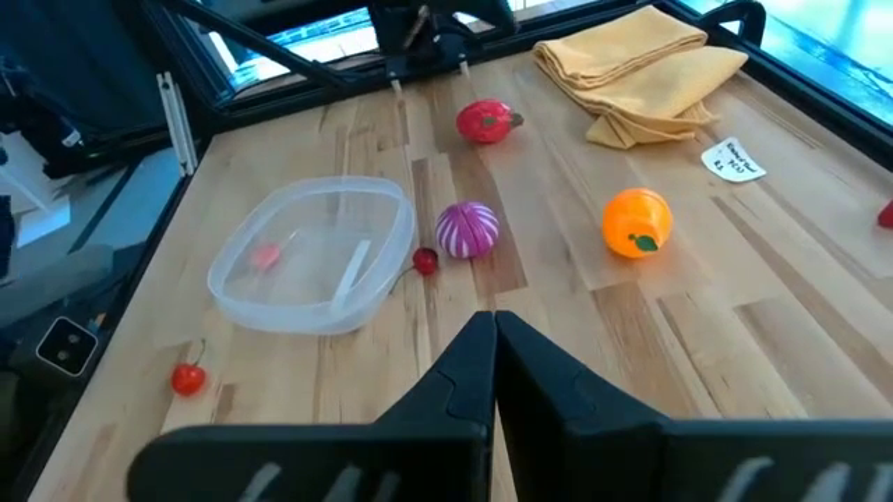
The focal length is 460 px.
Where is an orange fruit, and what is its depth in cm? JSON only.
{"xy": [636, 221], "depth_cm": 35.2}
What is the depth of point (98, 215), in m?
2.244
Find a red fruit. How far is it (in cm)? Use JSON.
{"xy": [489, 119], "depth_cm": 51.9}
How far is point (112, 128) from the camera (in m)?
0.771
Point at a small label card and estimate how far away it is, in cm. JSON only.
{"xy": [727, 159], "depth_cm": 43.5}
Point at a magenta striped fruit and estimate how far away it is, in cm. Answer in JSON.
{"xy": [466, 229], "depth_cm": 40.0}
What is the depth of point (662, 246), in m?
0.381
